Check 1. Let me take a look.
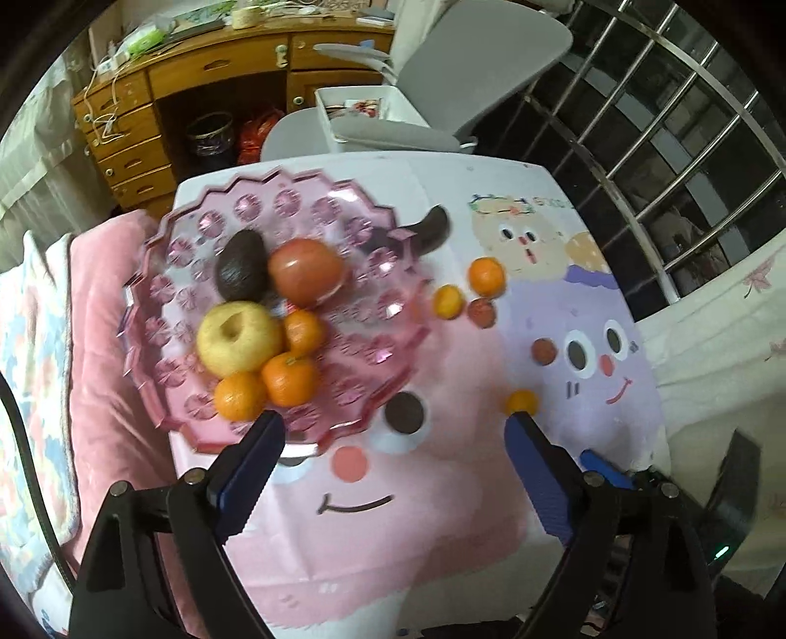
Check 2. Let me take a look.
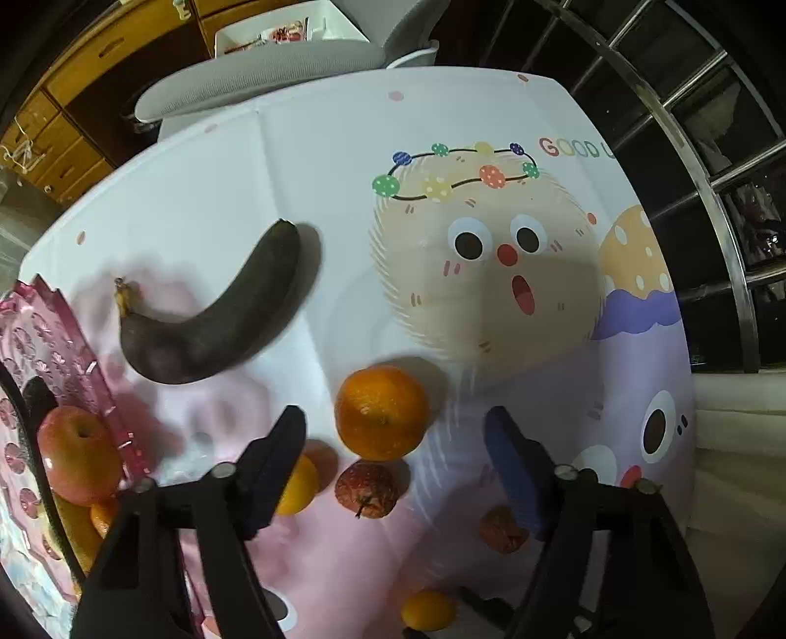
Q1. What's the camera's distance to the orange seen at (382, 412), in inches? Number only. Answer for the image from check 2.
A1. 5.0

